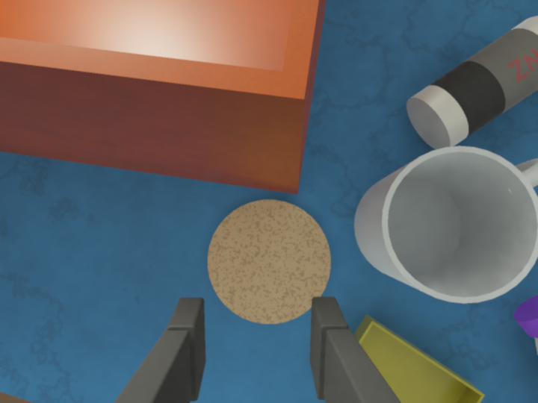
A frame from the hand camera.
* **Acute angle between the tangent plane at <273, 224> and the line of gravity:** 90°
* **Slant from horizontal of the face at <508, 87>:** 27°
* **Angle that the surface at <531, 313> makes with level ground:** 90°
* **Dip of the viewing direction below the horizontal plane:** 84°
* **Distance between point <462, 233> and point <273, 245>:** 14.0 cm
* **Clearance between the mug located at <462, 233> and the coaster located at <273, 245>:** 2.2 cm
